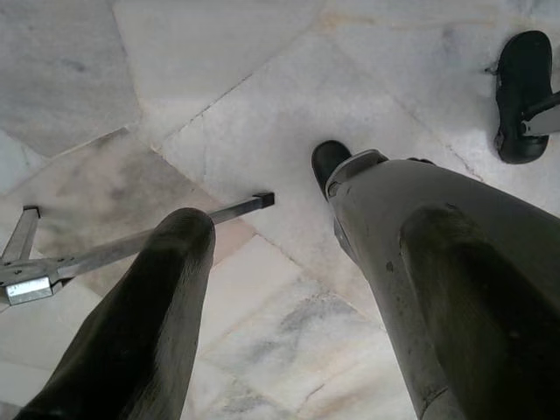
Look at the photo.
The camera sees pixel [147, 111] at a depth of 21.4 inches.
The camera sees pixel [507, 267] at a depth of 2.7 inches.
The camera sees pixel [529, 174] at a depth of 22.2 inches.
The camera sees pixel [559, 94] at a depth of 17.8 inches.
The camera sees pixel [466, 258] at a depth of 2.8 inches.
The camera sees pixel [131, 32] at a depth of 20.0 inches.
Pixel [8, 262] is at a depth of 14.1 inches.
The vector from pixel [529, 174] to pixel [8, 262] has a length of 28.7 inches.
